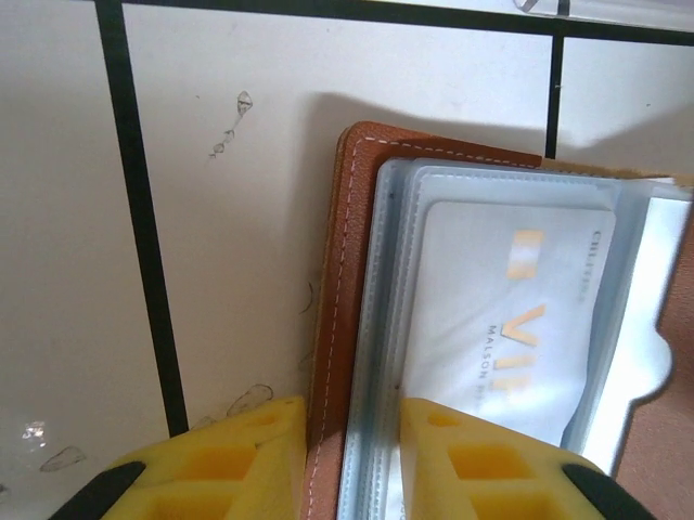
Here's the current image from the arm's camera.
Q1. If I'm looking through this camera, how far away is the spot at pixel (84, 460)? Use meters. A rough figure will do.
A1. 0.08

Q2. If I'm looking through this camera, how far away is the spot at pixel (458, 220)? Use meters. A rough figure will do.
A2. 0.08

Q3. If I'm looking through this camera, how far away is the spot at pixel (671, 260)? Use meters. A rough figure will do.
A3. 0.10

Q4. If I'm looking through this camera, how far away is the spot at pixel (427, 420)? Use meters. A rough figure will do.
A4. 0.08

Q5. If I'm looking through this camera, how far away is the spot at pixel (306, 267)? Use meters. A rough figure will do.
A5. 0.09

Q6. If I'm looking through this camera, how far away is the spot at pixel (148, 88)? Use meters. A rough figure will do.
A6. 0.07

